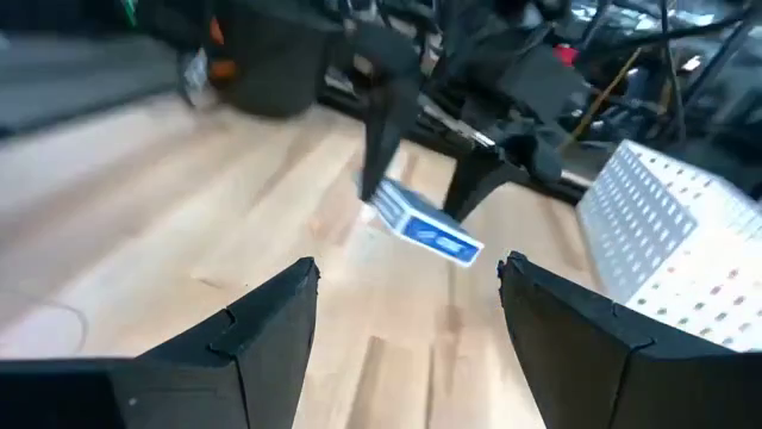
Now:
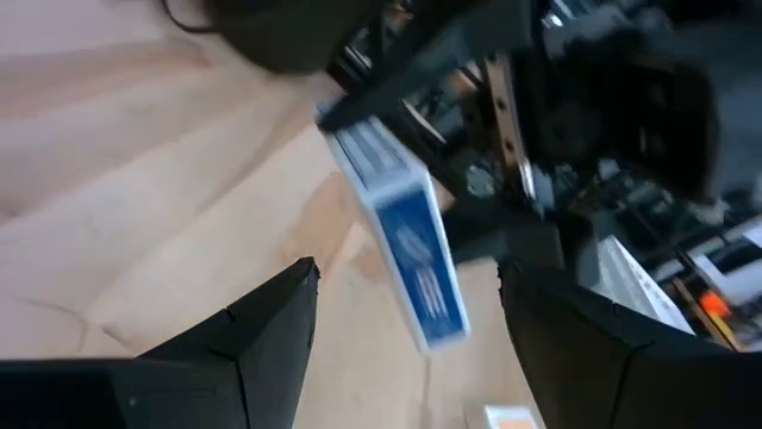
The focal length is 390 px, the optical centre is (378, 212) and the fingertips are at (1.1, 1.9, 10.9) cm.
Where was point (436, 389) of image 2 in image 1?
[463, 291]
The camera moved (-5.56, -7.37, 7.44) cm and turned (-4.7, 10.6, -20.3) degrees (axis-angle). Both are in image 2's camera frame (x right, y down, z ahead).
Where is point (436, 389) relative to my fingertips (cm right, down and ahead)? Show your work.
Same point in image 1: (463, 291)
Lens distortion: small
Corrected for the turn = (463, 291) rotated by (4.7, -10.6, 20.3) degrees = (364, 269)
Parallax in y = 269 - 389 = -120 px
Pixels from centre = 269 - 212 = 57 px
Depth = (focal length * move down - pixels from centre * move ahead) / parallax = (390 * (-7.37) - 57 * 7.44) / (-120) = (-2874.3 - 424.08) / (-120) = -3298.38 / (-120) = 27.5 cm
Right of the camera = (x - centre x) * depth / focal length = (436 - 378) * 27.5 / 390 = 4.1 cm
Down from the camera = (y - centre y) * depth / focal length = (389 - 212) * 27.5 / 390 = 12.5 cm
Offset = (right, down, depth) - fingertips = (4.1, 12.5, 27.5) - (1.1, 1.9, 10.9) = (3.0, 10.6, 16.6) cm
Is that point where the fingertips would close? no
